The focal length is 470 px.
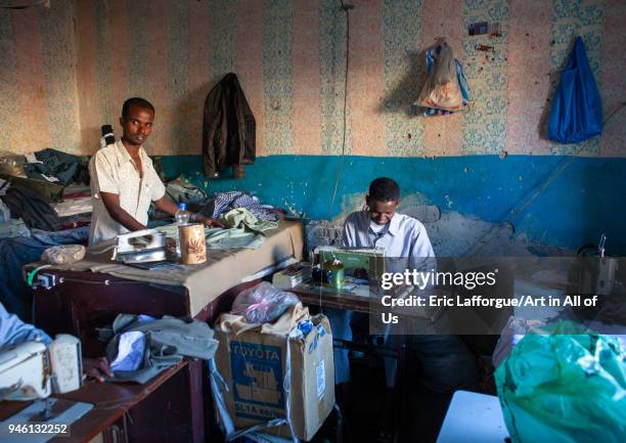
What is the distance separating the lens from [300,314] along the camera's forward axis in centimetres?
223

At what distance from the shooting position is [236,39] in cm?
385

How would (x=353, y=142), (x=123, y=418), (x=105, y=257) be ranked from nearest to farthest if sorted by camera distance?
(x=123, y=418) → (x=105, y=257) → (x=353, y=142)

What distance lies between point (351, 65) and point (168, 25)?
5.70 feet

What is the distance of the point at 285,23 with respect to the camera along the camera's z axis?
366 cm

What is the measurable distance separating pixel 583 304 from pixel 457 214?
989 mm

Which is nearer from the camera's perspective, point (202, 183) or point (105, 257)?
point (105, 257)

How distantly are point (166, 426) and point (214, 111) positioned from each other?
2501 mm

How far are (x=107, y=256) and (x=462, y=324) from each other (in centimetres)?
226

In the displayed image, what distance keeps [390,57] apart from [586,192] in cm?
158

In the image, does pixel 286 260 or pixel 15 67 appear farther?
pixel 15 67

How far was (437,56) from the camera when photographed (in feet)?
10.3

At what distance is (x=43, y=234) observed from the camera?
3338 mm

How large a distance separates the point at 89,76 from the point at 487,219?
3.81 m

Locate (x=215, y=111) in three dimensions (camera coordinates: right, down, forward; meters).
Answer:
(-0.80, -0.90, 3.83)

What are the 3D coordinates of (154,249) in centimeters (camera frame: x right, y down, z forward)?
(-77, 13, 228)

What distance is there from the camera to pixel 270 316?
2230 millimetres

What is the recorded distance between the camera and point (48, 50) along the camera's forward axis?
435 centimetres

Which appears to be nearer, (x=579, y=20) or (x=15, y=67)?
(x=579, y=20)

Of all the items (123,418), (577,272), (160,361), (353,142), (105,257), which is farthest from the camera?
(353,142)

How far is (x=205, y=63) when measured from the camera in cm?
398

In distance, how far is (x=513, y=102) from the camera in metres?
3.05

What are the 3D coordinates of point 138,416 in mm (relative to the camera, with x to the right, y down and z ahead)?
(-808, 905, 2178)
